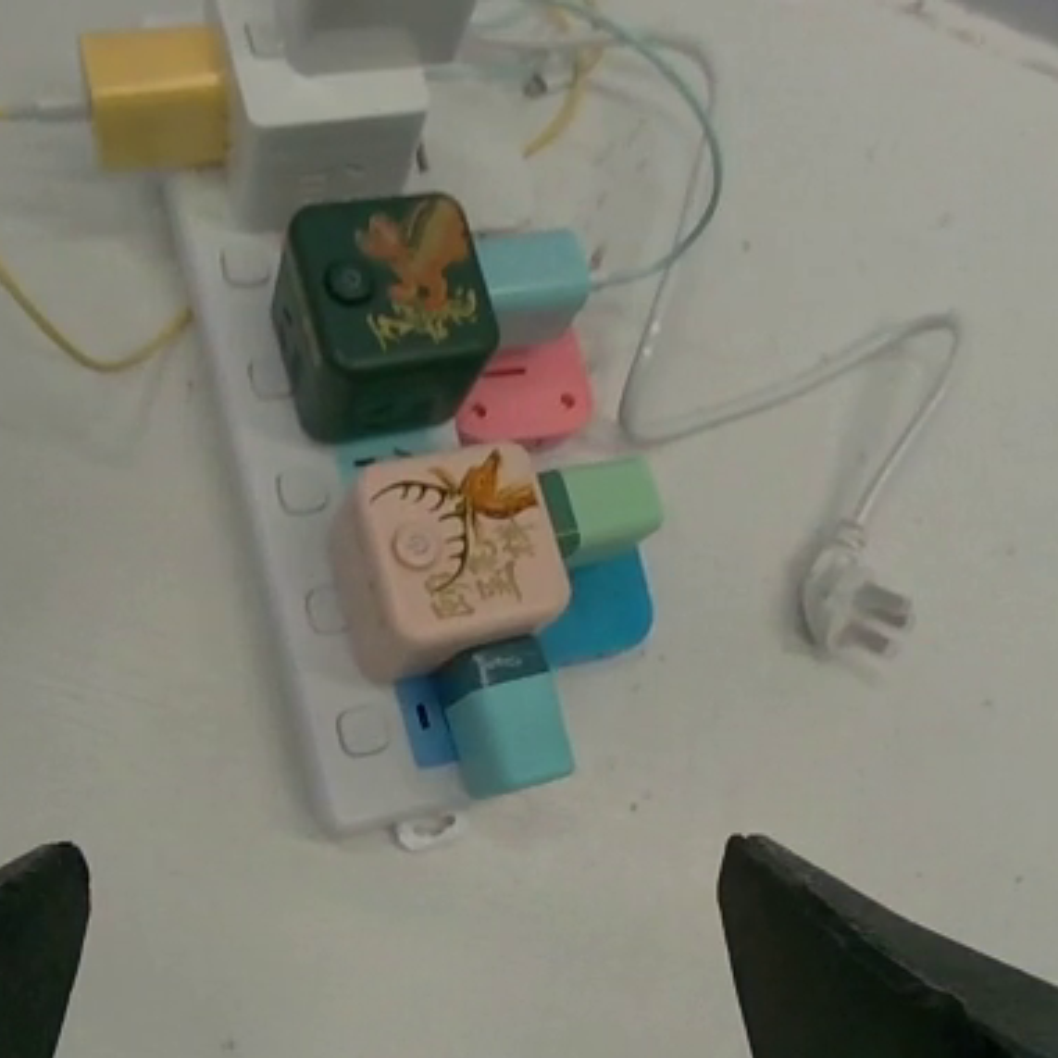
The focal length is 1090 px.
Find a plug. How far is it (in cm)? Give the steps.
Position in the image: (851, 609)
Opposite edges: (817, 555), (885, 656)
Size in pixels = √((885 − 817)² + (656 − 555)²) = 122 px
Physical size ≈ 4.7 cm
Depth = focal length × physical size ÷ size in pixels = 1090 × 4.7 ÷ 122 = 42.0 cm
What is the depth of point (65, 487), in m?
0.380
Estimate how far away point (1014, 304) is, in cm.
47.5
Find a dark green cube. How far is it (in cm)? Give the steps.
Position in the image: (381, 298)
Opposite edges: (362, 200), (404, 429)
Size in pixels = √((404 − 362)² + (429 − 200)²) = 233 px
Physical size ≈ 7.1 cm
Depth = focal length × physical size ÷ size in pixels = 1090 × 7.1 ÷ 233 = 33.2 cm
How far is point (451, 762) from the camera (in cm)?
35.7
